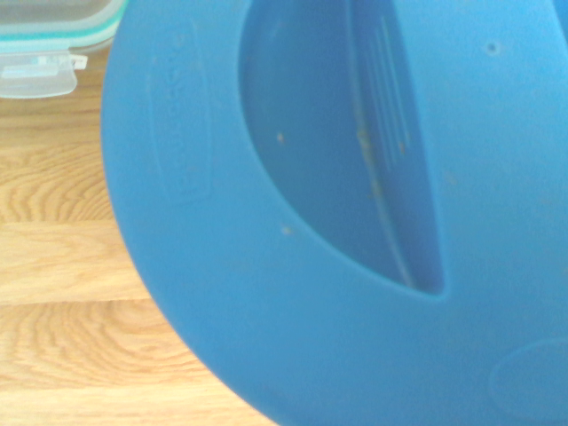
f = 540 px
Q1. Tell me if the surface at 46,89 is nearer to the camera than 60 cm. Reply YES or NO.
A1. YES

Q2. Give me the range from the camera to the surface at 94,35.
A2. Depth: 31.0 cm.

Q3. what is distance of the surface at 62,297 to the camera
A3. I'd say 33.4 cm.

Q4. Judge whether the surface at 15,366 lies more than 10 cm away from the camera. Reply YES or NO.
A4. YES

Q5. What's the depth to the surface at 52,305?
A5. Estimated at 33.2 cm.

